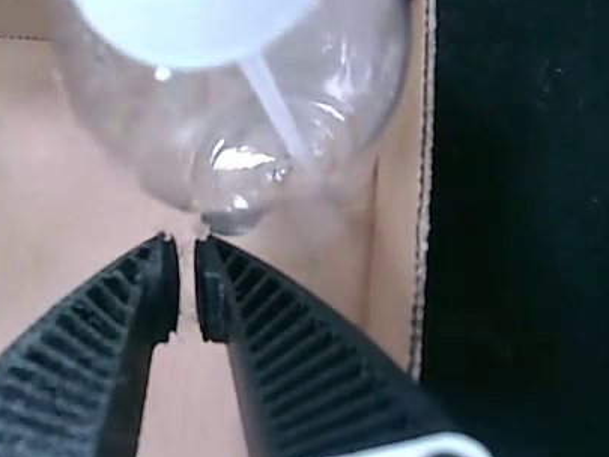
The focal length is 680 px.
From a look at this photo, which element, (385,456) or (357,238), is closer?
(385,456)

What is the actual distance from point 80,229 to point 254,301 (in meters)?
0.066

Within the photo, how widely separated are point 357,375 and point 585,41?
105mm

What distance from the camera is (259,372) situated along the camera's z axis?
9.9 cm

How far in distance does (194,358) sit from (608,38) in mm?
119

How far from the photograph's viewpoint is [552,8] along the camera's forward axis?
161 millimetres

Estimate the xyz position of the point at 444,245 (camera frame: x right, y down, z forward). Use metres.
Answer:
(0.031, 0.004, 0.157)

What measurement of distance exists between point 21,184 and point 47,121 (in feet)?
0.055

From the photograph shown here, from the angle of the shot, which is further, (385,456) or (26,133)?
(26,133)

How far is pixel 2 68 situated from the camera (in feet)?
0.540

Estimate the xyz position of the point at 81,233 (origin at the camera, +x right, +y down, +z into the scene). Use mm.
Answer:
(-53, 1, 159)

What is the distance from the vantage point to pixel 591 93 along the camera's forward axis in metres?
0.159

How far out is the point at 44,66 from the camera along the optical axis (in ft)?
0.540

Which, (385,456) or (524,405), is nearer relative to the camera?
(385,456)

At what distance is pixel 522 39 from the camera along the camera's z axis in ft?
0.527

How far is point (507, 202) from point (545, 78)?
30 millimetres

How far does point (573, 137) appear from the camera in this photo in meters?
0.158

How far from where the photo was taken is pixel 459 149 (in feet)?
0.521

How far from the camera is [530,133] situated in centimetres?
15.9

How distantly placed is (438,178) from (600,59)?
1.78 inches

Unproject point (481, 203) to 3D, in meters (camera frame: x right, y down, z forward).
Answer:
(0.039, -0.006, 0.158)
